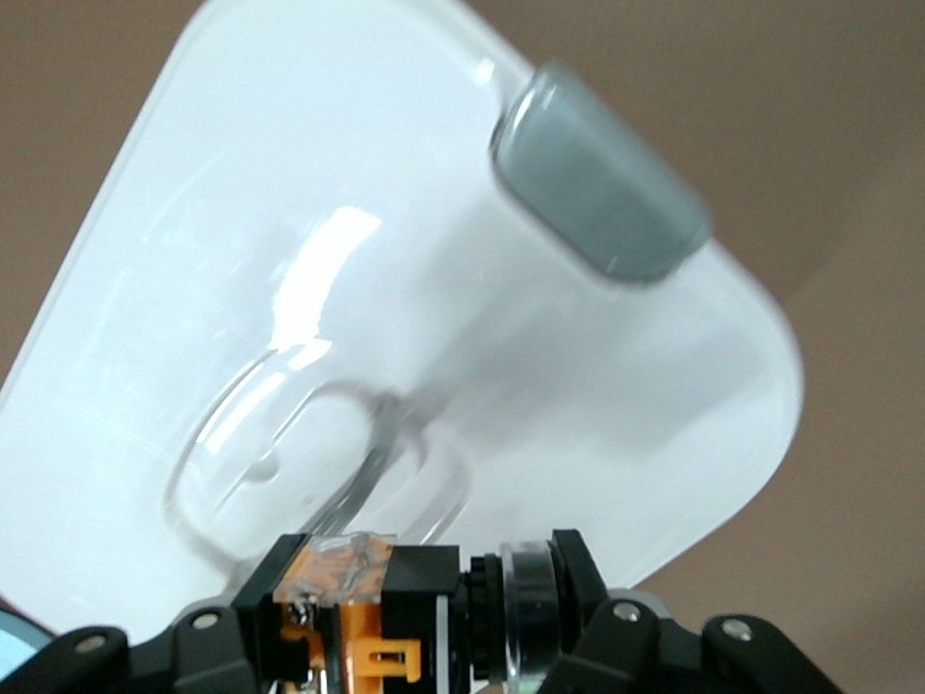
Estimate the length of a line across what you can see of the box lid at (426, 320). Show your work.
Actual size ~ 25.4 cm
Edges: (35, 320), (784, 320)
Size in pixels = 784 - 35 = 749 px
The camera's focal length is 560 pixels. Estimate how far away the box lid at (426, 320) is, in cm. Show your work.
Distance from the camera = focal length * actual size / size in pixels = 560 * 25.4 / 749 = 19.0 cm
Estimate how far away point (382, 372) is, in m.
0.191
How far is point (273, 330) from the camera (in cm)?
18.9
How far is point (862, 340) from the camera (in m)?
0.315
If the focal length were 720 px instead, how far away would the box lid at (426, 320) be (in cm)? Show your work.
Distance from the camera = focal length * actual size / size in pixels = 720 * 25.4 / 749 = 24.4 cm
